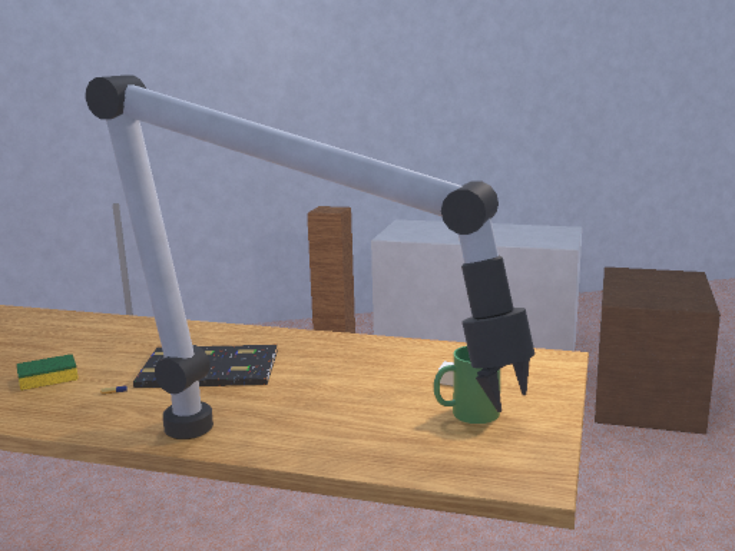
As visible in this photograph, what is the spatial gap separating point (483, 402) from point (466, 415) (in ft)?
0.120

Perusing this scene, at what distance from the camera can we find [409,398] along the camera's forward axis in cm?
136.8

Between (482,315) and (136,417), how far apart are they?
0.646m

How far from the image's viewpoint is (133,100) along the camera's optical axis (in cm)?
112.6

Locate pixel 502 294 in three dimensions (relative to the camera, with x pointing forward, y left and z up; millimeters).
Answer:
(1013, -173, -24)

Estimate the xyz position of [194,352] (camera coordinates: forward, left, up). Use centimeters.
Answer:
(125.1, 27.2, -12.2)

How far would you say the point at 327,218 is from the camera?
9.669 feet

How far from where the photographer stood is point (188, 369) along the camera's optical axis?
4.004ft

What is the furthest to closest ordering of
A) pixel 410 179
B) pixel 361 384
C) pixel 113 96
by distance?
pixel 361 384
pixel 113 96
pixel 410 179

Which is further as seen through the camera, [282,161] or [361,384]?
[361,384]

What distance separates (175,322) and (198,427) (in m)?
0.172

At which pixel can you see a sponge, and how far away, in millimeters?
(46, 371), 1456 millimeters

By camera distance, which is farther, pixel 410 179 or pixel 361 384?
pixel 361 384

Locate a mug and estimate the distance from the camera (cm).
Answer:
(466, 391), 126.1 cm

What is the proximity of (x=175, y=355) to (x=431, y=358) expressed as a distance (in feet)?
1.721

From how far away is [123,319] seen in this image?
1.802 meters

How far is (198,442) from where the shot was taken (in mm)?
1239

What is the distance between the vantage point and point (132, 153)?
115.6cm

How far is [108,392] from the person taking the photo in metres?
1.419
